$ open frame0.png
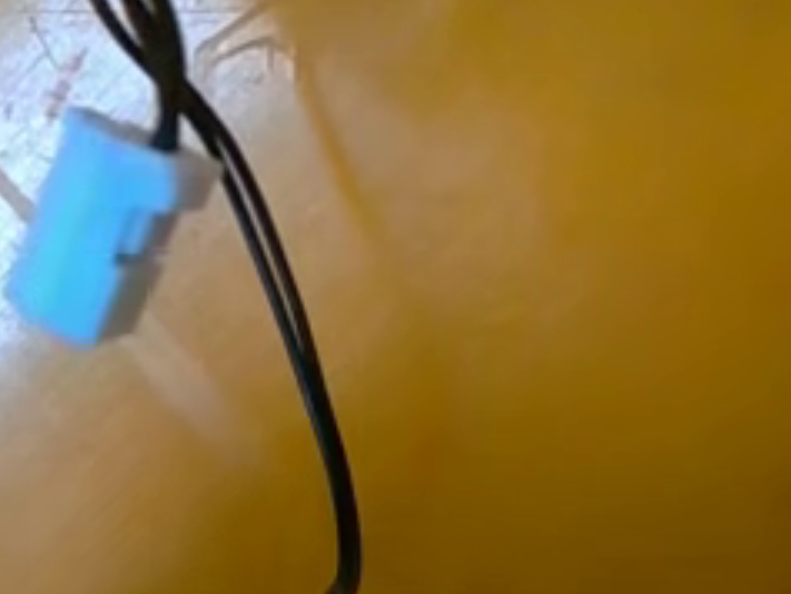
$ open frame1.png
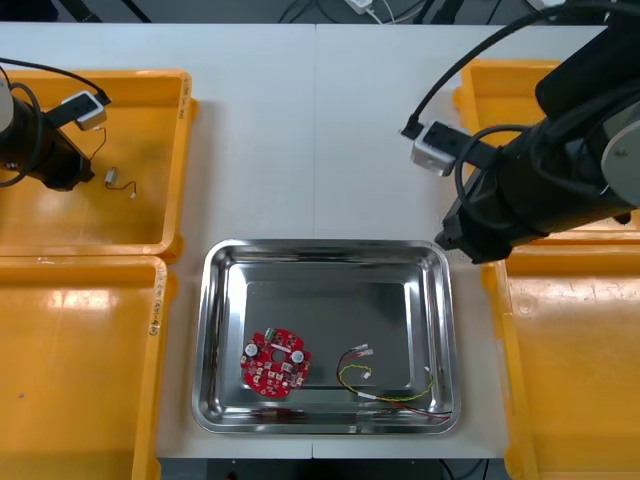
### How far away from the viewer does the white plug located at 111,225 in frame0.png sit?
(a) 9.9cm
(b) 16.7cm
a

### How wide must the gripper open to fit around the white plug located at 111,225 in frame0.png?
1.0cm

